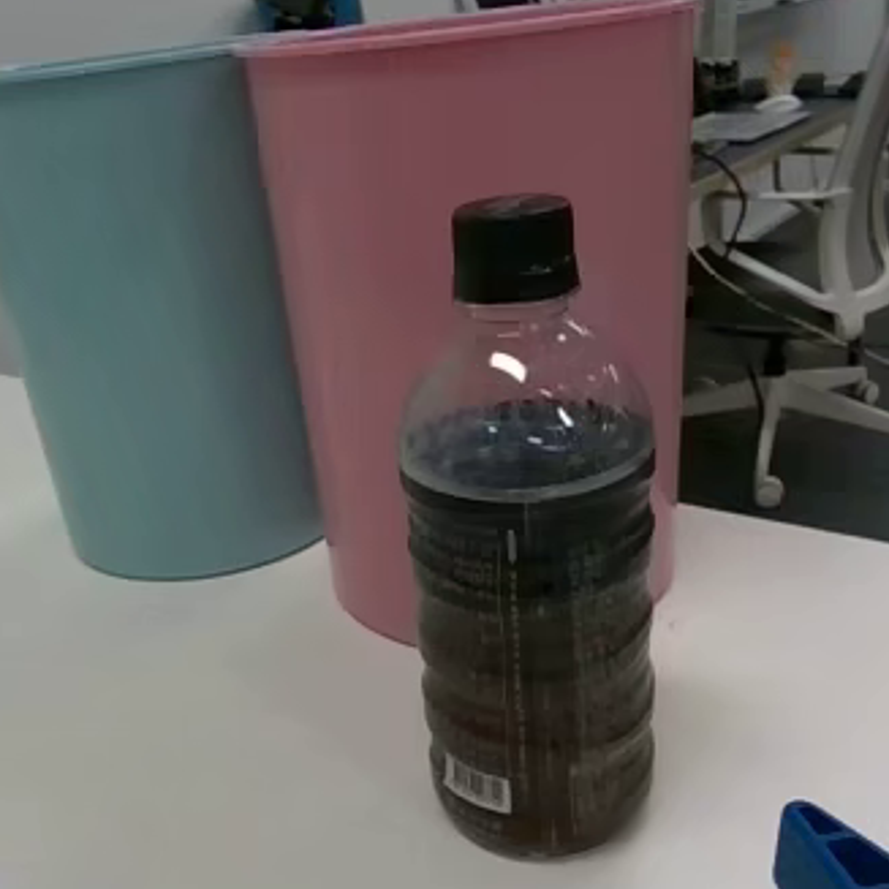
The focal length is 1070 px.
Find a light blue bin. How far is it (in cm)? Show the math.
Pixel: (131, 308)
Opposite edges: (89, 62), (178, 577)
Span in pixels = √((178 - 89)² + (577 - 62)²) = 523 px
Real span ≈ 21.8 cm
Distance = focal length × real span / span in pixels = 1070 × 21.8 / 523 = 44.6 cm
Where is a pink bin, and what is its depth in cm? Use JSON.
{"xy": [368, 265], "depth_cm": 35.3}
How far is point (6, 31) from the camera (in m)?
1.635
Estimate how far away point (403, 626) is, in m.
0.422
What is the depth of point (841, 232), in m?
2.087
